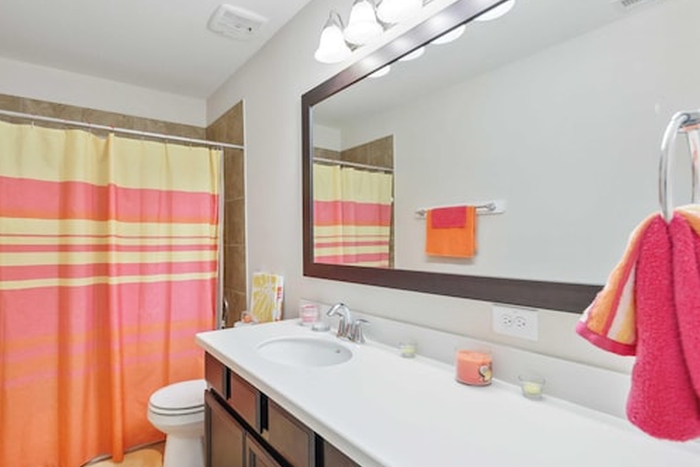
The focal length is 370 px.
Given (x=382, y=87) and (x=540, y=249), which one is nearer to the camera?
(x=540, y=249)

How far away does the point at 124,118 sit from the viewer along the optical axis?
2.56 m

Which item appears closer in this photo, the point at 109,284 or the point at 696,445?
the point at 696,445

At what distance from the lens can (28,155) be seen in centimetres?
178

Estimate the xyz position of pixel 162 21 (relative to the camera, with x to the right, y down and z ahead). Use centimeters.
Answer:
(-99, -111, 192)

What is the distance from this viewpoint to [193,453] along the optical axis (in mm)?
1815

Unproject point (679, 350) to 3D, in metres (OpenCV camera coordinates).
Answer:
(0.39, 0.14, 0.48)

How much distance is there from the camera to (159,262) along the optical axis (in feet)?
7.05

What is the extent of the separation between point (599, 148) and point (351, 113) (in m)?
0.93

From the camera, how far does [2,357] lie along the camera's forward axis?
1.68 meters

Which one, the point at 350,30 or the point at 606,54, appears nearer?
the point at 606,54

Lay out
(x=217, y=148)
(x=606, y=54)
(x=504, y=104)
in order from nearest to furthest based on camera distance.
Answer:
1. (x=606, y=54)
2. (x=504, y=104)
3. (x=217, y=148)

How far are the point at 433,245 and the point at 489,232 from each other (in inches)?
7.9

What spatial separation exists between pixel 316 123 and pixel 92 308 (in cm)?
160

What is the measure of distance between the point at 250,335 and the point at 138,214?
3.72 ft

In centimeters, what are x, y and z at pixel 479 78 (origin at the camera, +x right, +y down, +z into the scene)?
(38, -46, 118)

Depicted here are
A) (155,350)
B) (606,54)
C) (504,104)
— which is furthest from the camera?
(155,350)

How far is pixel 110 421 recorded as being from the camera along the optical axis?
1939 millimetres

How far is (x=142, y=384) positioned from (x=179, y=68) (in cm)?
201

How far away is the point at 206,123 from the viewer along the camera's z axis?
2.96m

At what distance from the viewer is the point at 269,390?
39.9 inches

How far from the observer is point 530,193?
3.45 feet

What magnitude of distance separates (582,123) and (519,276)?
41 cm
